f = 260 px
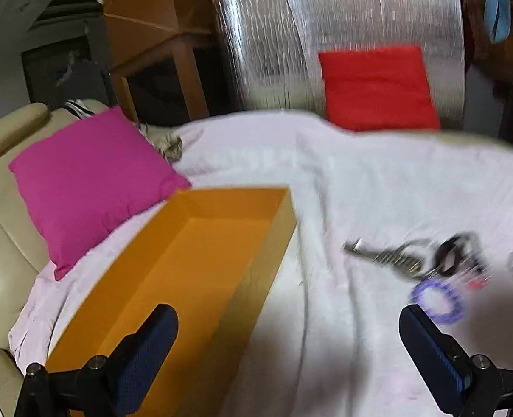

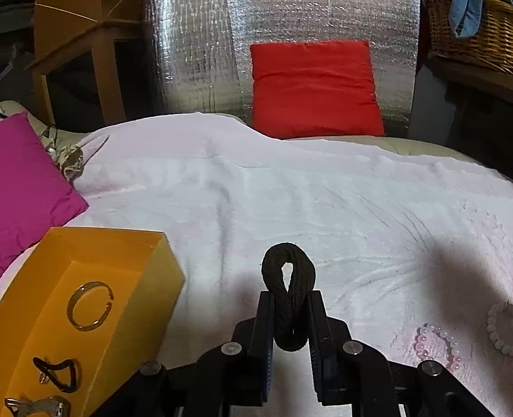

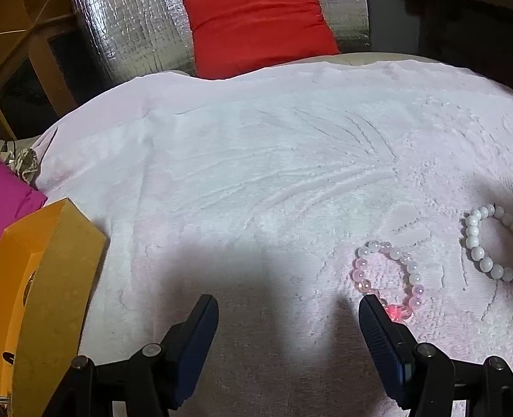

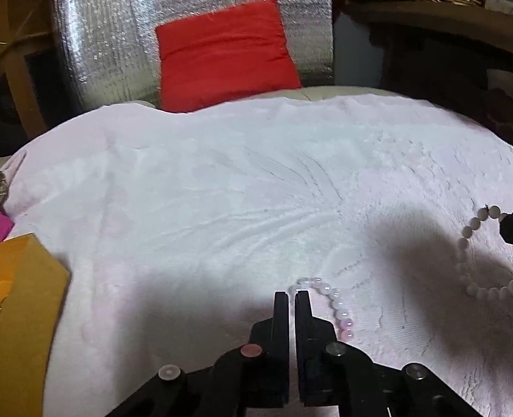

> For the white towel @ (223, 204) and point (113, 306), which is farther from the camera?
white towel @ (223, 204)
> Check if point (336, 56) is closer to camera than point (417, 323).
No
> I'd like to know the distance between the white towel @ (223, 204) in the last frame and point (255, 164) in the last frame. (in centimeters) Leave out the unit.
7.3
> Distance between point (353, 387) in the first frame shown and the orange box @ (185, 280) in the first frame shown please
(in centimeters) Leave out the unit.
24.9
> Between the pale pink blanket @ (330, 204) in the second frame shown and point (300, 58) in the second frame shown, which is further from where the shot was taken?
point (300, 58) in the second frame shown
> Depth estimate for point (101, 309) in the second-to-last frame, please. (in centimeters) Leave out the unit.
18.1
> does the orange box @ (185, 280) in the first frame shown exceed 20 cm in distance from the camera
Yes
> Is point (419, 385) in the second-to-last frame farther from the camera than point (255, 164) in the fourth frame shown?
No
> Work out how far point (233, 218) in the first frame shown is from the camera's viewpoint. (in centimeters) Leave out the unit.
42.4
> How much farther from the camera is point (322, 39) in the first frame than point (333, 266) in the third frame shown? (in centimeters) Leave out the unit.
72.0
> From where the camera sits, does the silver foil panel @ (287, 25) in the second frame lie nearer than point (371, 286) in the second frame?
No
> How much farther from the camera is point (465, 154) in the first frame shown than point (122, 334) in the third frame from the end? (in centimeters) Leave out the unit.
30.0
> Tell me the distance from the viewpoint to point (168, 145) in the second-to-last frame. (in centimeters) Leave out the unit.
33.5
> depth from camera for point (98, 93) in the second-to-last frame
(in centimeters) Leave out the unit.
80.8
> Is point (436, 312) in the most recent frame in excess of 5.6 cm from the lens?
Yes
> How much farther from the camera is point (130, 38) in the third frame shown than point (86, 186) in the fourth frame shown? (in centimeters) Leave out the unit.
35.2
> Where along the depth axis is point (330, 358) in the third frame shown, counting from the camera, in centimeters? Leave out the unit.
11.4
